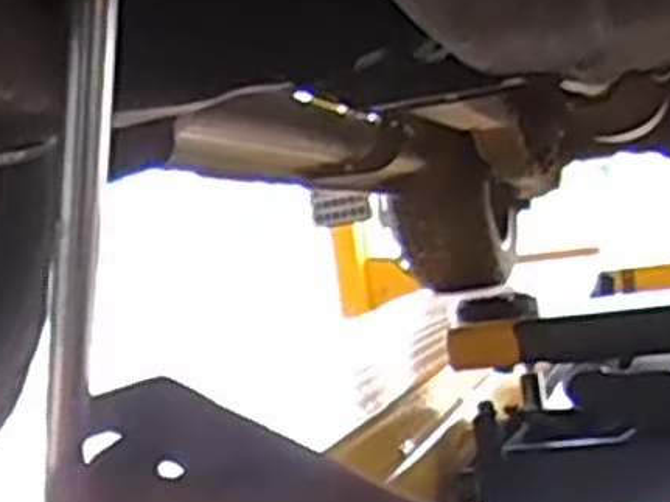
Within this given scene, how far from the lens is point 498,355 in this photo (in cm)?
125.5

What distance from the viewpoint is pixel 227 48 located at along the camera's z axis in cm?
65.3

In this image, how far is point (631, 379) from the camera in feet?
4.022

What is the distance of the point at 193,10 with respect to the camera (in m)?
0.636

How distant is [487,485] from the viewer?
1.230m

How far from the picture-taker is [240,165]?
188.6 centimetres

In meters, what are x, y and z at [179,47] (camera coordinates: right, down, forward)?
(-0.090, -0.118, 0.658)

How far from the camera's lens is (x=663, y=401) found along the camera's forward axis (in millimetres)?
1200

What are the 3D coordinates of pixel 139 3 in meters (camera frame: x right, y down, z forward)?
(-0.110, -0.139, 0.641)

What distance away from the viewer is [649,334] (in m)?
1.272

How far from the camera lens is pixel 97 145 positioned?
0.372m

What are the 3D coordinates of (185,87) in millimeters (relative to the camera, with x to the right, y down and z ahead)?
(-89, -97, 675)
